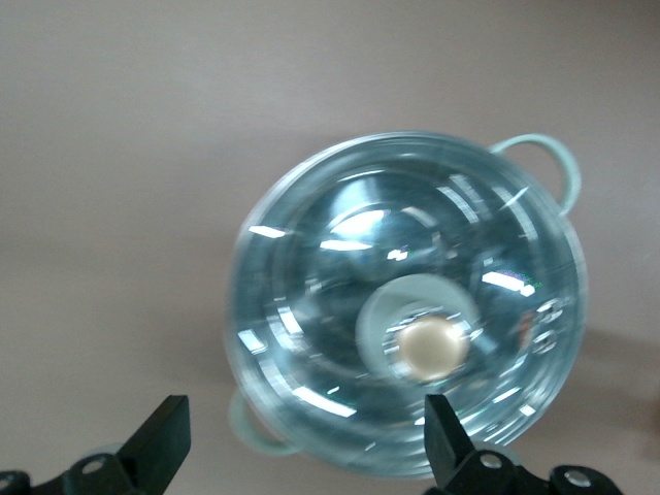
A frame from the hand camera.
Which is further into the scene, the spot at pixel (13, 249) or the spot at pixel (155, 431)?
The spot at pixel (13, 249)
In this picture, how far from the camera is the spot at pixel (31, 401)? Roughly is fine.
43 cm
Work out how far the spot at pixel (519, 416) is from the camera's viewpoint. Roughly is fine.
29 cm
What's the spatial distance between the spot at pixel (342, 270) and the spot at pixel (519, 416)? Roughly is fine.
17 cm
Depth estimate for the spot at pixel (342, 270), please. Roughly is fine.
33 cm
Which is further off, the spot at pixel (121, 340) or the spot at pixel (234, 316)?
The spot at pixel (121, 340)
